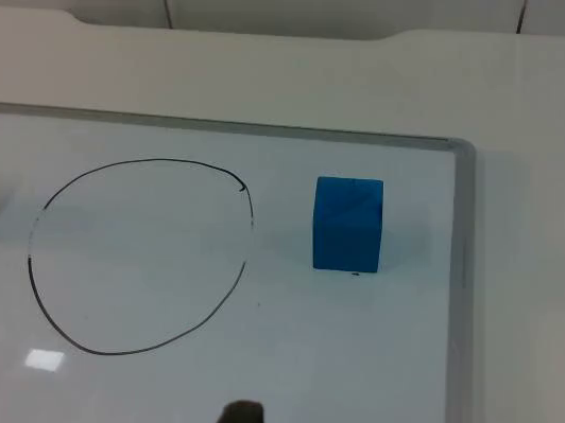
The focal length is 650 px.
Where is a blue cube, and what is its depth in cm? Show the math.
Position in the image: (347, 211)
Endpoints: (345, 270), (350, 178)
Size in pixels = sqrt((350 - 345)**2 + (270 - 178)**2) = 92 px
Actual size ~ 6.8 cm
Distance from the camera = focal length * actual size / size in pixels = 650 * 6.8 / 92 = 48.0 cm
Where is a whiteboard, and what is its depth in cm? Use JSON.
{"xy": [141, 246], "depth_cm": 50.9}
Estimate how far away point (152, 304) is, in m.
0.470
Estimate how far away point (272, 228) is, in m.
0.515
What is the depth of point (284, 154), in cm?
57.4
